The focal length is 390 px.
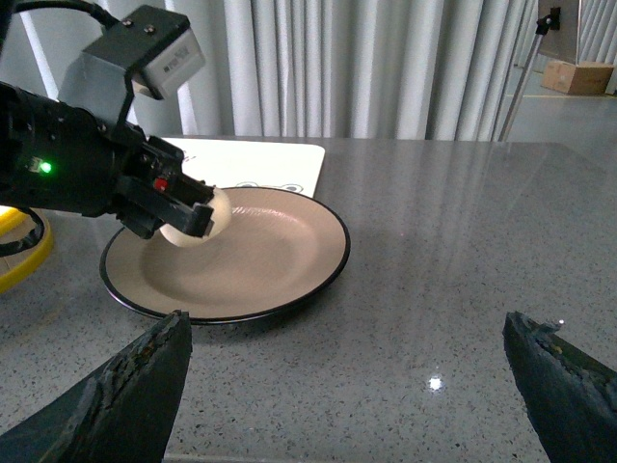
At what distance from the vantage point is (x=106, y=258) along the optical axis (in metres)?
0.33

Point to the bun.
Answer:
(217, 214)

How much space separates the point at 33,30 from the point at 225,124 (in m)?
0.37

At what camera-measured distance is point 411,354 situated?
29.9cm

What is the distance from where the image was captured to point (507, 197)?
550 mm

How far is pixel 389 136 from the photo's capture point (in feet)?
2.66

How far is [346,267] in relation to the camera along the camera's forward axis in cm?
39.8

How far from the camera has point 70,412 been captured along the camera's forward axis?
63 mm

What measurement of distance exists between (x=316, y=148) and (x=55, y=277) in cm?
47.4

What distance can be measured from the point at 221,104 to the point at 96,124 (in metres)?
0.60

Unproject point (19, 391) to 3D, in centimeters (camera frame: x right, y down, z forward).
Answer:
(-20.3, 10.9, 26.7)

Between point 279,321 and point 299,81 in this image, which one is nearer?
point 279,321

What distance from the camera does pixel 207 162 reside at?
0.65 m

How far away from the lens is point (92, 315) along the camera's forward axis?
0.33m

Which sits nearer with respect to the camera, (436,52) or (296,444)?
(296,444)

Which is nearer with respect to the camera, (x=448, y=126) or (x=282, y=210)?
(x=282, y=210)

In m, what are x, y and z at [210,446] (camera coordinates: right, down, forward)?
(-0.060, 0.129, 0.234)

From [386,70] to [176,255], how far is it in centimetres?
56.3
